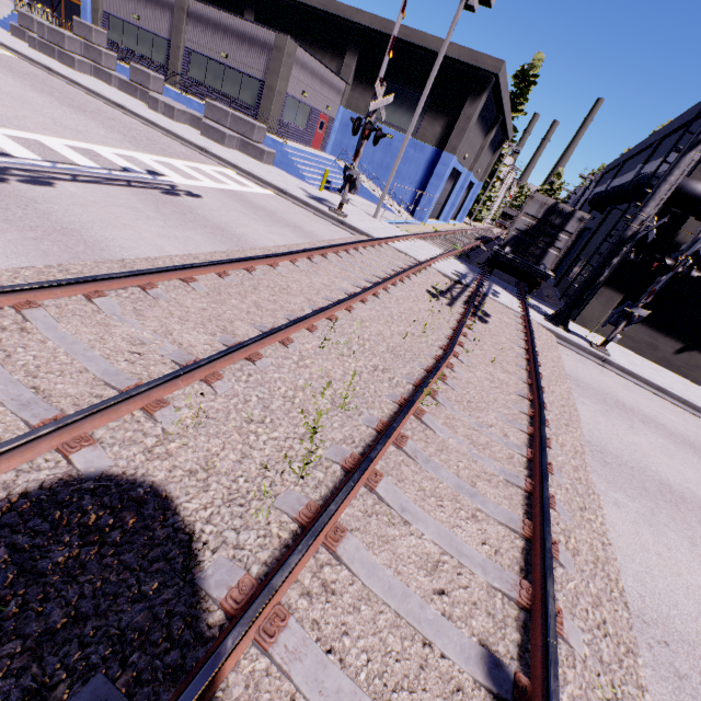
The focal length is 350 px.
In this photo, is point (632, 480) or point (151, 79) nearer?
point (632, 480)

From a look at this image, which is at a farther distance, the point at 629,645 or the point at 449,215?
the point at 449,215

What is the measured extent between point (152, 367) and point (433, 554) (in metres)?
3.65

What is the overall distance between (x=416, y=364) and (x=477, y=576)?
3985 millimetres

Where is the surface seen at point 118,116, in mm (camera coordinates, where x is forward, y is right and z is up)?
(17062, -11277, 11384)

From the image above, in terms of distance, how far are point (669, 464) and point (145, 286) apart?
36.4ft

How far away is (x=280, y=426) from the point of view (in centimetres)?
418

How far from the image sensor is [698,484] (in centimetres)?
753

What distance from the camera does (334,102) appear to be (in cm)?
2695

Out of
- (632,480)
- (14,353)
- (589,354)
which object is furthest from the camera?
(589,354)

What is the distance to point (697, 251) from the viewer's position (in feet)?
45.6

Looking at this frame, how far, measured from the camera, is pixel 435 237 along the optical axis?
22.9m

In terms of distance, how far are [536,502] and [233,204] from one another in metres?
11.9

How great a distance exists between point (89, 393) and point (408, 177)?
28853mm

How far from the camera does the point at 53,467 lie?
276 cm

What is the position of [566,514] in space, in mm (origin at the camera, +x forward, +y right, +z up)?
(4824, 2977, -2254)

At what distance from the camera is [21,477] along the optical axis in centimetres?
262

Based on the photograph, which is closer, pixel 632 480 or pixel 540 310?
pixel 632 480

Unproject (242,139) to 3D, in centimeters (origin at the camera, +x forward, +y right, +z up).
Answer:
(2056, -633, 1237)

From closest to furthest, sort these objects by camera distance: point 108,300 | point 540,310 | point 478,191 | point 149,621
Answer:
1. point 149,621
2. point 108,300
3. point 540,310
4. point 478,191

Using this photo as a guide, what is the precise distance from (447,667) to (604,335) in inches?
691

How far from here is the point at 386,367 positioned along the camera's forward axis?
6453 mm

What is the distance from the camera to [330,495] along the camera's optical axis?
11.6 ft
